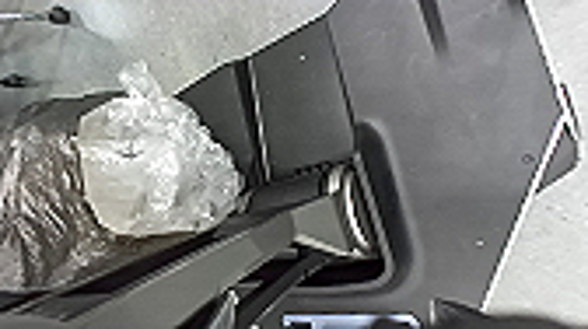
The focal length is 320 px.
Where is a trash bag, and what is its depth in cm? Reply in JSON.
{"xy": [162, 176], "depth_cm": 35.4}
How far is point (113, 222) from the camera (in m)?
0.346
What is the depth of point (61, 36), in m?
1.285
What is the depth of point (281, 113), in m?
0.562
